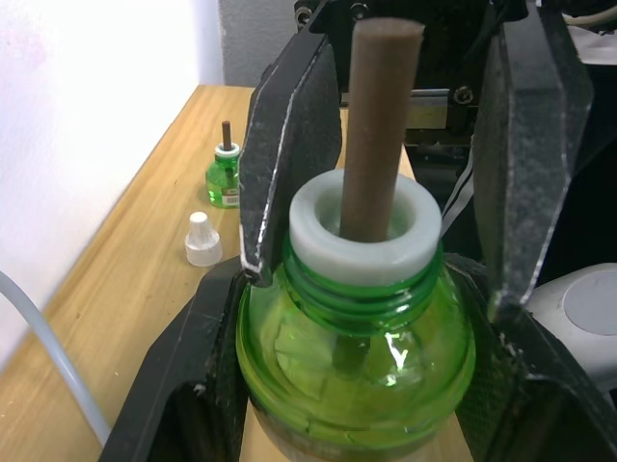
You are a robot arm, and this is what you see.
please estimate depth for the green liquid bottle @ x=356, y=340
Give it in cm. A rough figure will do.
6 cm.
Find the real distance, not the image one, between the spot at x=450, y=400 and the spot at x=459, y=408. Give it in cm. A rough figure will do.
1 cm.
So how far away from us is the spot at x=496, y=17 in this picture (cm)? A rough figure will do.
8 cm.
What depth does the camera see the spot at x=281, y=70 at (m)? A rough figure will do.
0.07 m.
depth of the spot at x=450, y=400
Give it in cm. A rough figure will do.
6 cm.
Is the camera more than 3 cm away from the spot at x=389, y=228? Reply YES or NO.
YES.
